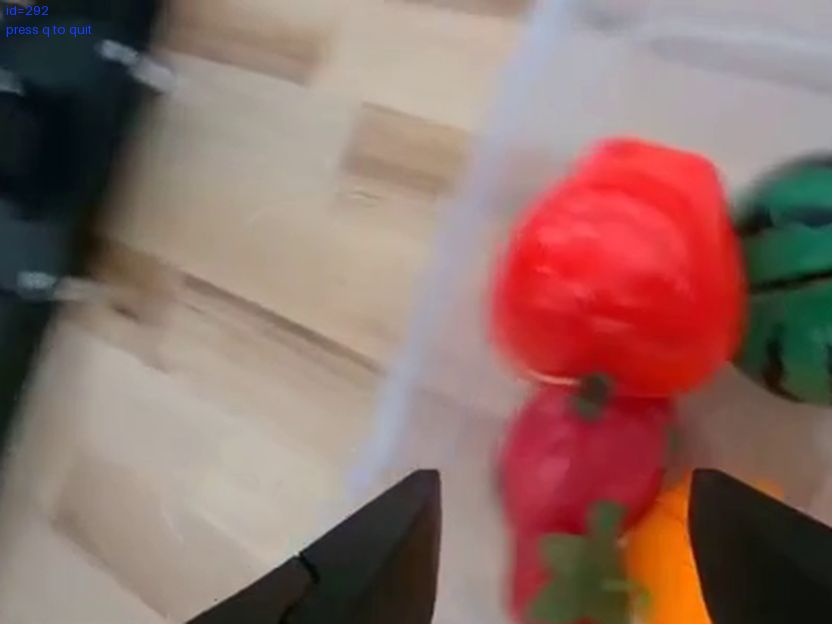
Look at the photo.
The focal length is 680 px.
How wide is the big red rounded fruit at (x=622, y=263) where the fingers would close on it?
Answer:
about 5.2 cm
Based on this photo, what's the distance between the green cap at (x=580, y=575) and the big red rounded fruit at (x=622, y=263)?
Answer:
about 7.2 cm
